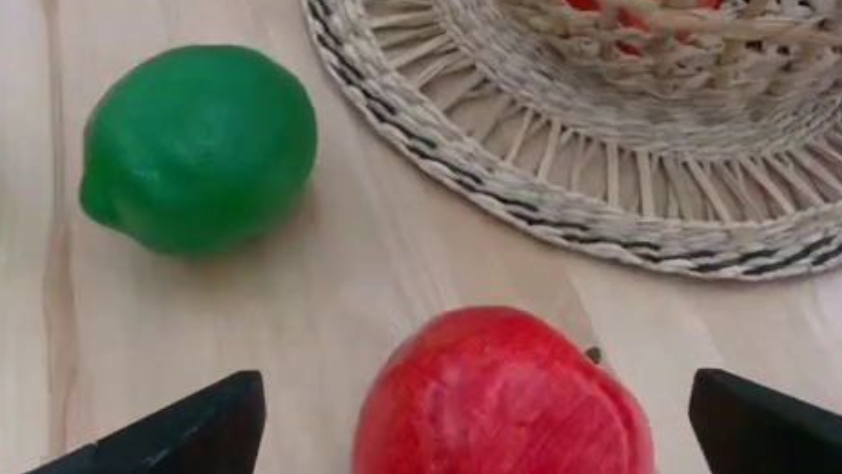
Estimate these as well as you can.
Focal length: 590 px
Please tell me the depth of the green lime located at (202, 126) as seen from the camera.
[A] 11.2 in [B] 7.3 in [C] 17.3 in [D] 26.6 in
[B] 7.3 in
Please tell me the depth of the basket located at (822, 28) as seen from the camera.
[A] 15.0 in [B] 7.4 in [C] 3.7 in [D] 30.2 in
[B] 7.4 in
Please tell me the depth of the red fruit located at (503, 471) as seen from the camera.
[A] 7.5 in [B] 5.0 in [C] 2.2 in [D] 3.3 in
[B] 5.0 in
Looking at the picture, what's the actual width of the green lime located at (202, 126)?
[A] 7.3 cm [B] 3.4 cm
[A] 7.3 cm
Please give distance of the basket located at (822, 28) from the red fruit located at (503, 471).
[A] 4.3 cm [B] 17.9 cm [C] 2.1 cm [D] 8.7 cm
[B] 17.9 cm
